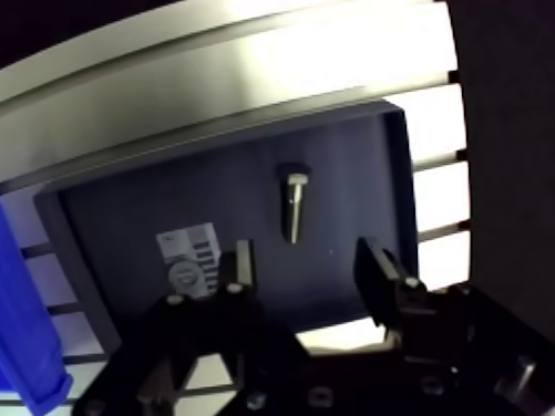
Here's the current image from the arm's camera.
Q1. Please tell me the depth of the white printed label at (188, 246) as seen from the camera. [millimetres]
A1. 255 millimetres or so.

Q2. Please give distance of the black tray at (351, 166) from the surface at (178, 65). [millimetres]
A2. That's roughly 113 millimetres.

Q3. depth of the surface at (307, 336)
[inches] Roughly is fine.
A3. 12 inches.

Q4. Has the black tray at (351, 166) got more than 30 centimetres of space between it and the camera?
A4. no

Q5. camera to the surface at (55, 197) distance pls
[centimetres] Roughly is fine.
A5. Roughly 22 centimetres from the viewpoint.

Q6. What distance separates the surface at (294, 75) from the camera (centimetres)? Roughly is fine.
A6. Depth: 23 centimetres.

